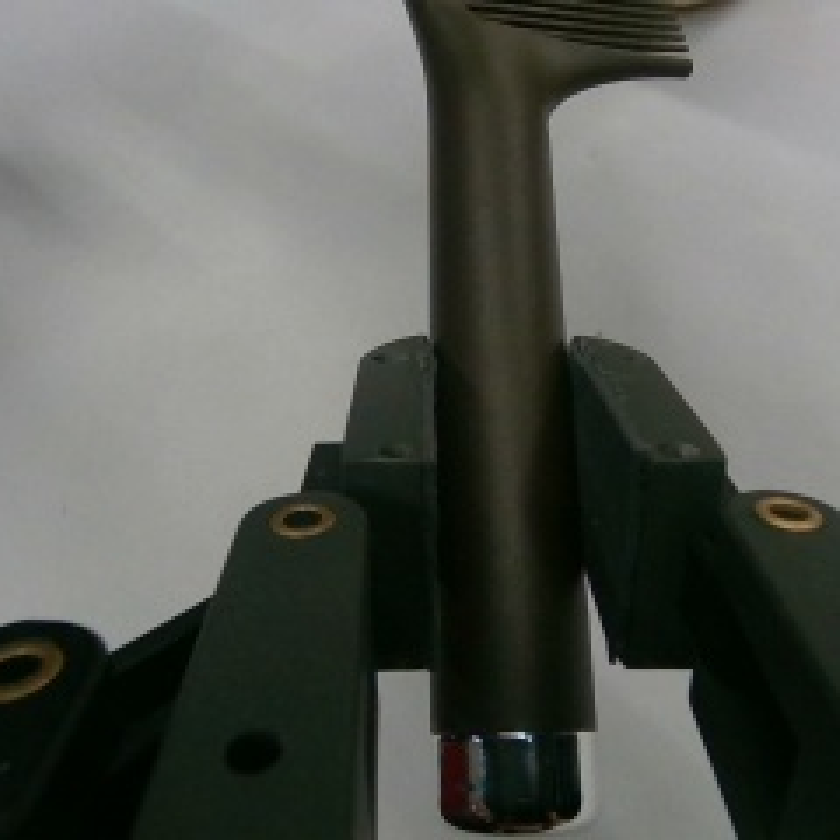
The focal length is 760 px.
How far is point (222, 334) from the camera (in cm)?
22.7
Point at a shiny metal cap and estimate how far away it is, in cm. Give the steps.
Pixel: (509, 782)
Opposite edges: (442, 782), (582, 782)
Apparent span = 582 - 442 = 140 px
Physical span ≈ 1.5 cm
Distance = focal length * physical span / apparent span = 760 * 1.5 / 140 = 8.1 cm
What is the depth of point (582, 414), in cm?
9.3
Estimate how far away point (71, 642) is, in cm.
6.0
